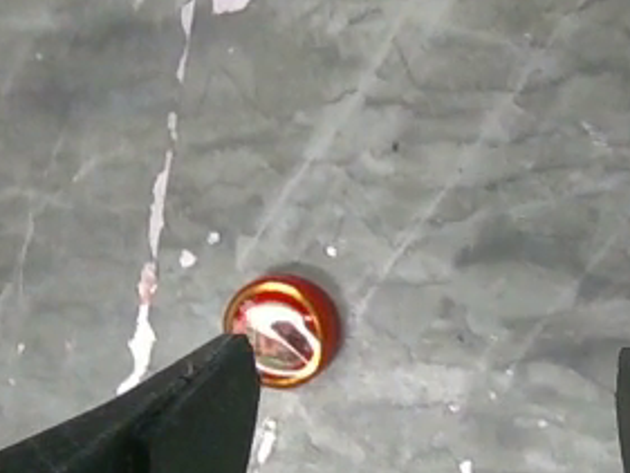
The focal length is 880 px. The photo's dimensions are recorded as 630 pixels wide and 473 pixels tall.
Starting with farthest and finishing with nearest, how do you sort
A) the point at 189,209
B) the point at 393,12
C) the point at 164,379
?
1. the point at 189,209
2. the point at 393,12
3. the point at 164,379

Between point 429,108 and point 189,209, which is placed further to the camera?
point 189,209

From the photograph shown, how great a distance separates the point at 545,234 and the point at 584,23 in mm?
45

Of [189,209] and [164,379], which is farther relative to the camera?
[189,209]

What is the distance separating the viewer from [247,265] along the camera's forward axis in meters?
0.21

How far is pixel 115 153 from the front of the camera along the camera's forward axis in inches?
8.57

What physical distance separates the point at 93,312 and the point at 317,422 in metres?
0.06

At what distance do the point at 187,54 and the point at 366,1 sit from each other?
0.144 ft

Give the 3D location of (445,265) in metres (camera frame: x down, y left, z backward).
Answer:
(0.006, -0.029, -0.193)

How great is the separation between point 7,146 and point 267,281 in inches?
2.93

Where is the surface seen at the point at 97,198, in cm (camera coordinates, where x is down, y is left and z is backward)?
(-0.9, 5.0, -22.1)

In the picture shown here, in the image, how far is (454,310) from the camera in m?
0.19

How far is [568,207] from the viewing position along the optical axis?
0.598 feet

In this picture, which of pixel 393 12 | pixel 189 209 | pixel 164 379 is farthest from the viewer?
pixel 189 209

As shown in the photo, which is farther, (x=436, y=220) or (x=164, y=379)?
(x=436, y=220)

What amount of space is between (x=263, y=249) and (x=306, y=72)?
41 mm

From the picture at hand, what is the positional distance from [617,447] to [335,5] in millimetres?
115

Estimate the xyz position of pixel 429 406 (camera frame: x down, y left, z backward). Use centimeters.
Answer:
(3.9, -2.6, -19.9)

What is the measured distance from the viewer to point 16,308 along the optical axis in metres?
0.23

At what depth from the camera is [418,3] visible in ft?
0.62

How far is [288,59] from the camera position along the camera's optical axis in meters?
0.20

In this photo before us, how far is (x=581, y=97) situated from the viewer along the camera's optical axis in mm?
178

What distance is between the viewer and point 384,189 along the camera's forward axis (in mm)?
196
